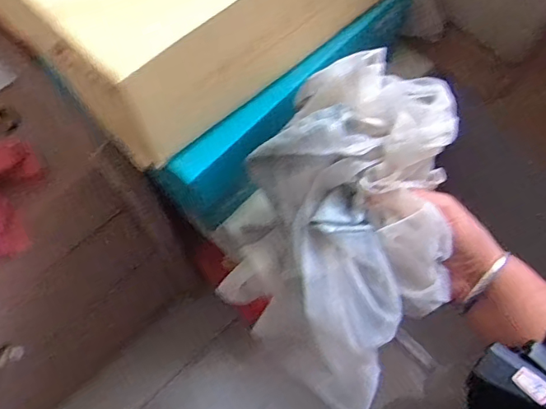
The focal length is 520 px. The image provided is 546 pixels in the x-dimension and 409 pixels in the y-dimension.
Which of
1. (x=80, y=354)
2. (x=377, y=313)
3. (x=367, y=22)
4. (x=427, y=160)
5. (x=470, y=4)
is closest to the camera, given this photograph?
(x=377, y=313)

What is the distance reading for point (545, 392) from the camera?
1.093ft

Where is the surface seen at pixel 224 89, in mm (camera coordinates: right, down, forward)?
(-39, -94, 423)

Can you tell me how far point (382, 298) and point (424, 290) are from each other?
44 mm

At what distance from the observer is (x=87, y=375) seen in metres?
0.80

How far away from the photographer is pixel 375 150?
0.39 m

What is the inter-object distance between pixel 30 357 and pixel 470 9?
27.48 inches

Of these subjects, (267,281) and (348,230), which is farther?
(267,281)

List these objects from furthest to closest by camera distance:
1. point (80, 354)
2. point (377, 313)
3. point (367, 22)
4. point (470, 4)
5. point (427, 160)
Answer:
point (80, 354) → point (470, 4) → point (367, 22) → point (427, 160) → point (377, 313)

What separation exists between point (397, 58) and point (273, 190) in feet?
1.06

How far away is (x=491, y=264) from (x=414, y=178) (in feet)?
0.29

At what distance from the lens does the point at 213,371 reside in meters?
0.83

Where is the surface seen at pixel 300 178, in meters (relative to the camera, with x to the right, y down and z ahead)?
(0.021, -0.020, 0.401)

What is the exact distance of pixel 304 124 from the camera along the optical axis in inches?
14.87

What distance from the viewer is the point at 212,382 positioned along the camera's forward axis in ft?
2.72

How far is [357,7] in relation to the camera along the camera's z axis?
482 millimetres

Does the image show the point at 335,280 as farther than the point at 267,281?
No

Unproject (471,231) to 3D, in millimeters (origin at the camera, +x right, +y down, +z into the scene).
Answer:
(152, 21, 392)

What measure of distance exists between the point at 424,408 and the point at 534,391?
709mm

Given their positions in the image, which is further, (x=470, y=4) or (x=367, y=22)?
(x=470, y=4)

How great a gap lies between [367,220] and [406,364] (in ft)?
3.78

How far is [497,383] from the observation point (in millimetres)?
345

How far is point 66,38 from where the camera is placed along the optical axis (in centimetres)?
36.1
